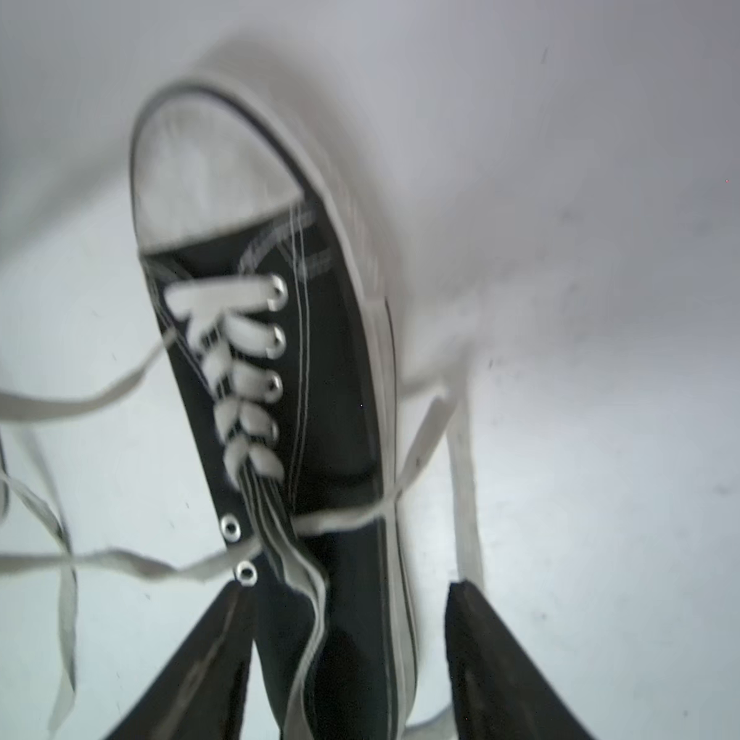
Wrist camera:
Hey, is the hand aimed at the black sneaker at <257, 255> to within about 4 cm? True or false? false
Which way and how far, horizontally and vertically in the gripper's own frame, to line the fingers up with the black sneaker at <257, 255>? 30 mm left; 56 mm up
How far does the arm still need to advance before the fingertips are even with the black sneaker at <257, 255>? approximately 82 mm
